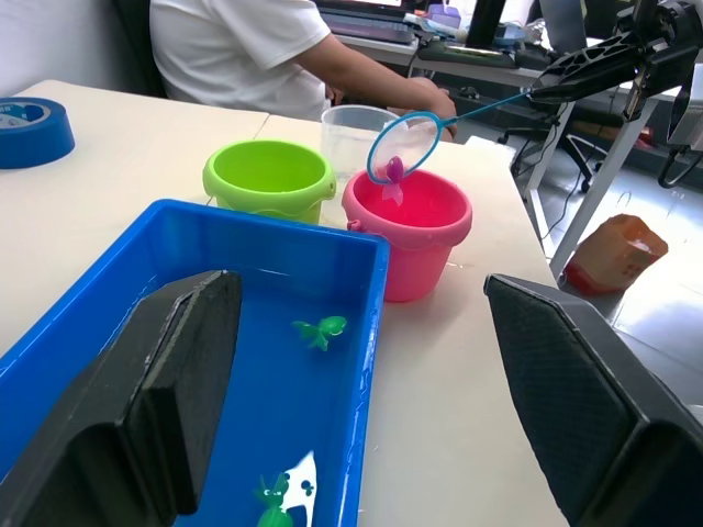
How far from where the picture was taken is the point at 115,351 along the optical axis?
61 millimetres

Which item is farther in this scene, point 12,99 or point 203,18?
point 203,18

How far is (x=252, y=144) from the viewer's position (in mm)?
437

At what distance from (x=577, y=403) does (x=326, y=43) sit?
35.02 inches

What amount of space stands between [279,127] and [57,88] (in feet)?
1.36

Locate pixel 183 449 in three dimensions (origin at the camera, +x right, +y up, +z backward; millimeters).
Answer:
(-24, -26, -62)

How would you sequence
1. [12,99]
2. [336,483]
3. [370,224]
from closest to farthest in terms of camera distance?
[336,483] < [370,224] < [12,99]

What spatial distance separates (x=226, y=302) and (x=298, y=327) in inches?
10.44

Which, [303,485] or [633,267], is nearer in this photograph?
[303,485]

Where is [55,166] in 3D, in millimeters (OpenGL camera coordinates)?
(-378, 130, -545)

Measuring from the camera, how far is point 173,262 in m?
0.38

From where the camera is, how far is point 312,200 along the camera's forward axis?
0.40 m

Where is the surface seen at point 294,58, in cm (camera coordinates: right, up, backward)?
(-10.9, 41.2, -84.2)

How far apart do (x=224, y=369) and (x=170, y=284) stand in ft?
0.06

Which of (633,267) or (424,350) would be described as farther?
(633,267)

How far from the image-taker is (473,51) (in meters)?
1.01

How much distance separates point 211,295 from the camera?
0.08m

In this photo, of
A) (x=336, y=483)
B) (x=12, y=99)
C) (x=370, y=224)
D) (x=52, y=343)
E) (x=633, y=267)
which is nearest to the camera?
(x=336, y=483)

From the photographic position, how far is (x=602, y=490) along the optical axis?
0.201 ft

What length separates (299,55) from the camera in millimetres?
834

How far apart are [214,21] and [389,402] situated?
2.699ft

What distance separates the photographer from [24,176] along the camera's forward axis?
0.52 meters

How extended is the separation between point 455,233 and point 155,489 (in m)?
0.33
